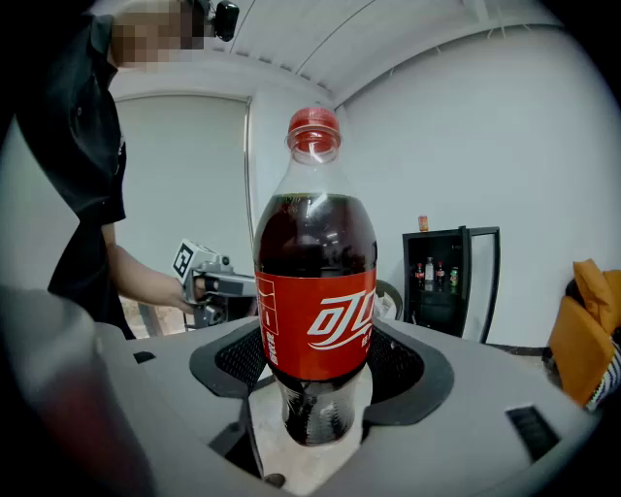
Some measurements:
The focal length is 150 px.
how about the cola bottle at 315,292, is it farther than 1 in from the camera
Yes
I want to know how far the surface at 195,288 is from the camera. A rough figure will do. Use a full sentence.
The z-distance from the camera to the surface at 195,288 is 21 cm.
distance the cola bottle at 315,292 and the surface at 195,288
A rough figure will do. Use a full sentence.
The distance of the cola bottle at 315,292 from the surface at 195,288 is about 25 cm.
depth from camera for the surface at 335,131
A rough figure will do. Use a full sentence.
The surface at 335,131 lies at roughly 8 cm from the camera.
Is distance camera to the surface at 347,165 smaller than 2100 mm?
Yes
